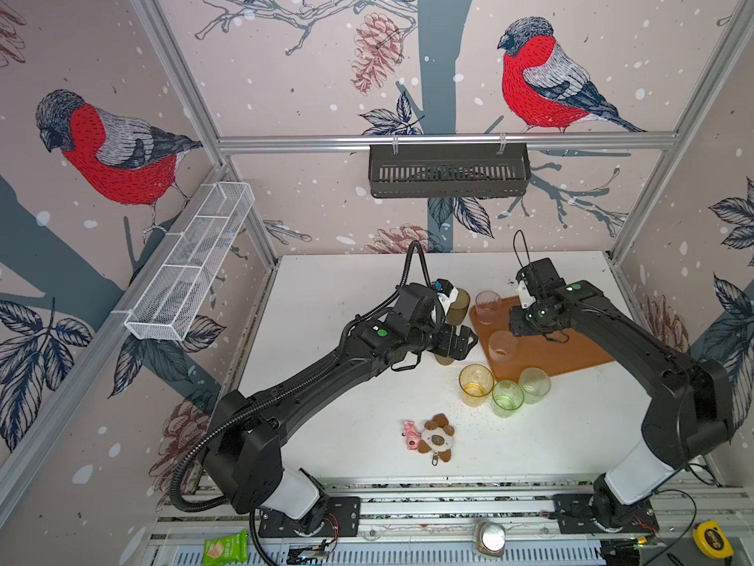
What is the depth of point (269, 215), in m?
1.135
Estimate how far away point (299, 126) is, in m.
0.919
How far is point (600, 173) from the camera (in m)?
1.040
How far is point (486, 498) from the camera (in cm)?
77.8
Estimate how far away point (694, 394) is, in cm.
50.2
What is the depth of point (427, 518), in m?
0.753
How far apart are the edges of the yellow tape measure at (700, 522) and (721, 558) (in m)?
0.059
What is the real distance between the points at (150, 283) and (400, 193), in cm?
56.6
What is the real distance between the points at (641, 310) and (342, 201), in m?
0.994
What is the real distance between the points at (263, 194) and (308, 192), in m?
0.133
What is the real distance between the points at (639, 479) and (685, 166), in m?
0.820
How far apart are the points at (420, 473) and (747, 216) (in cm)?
87.4
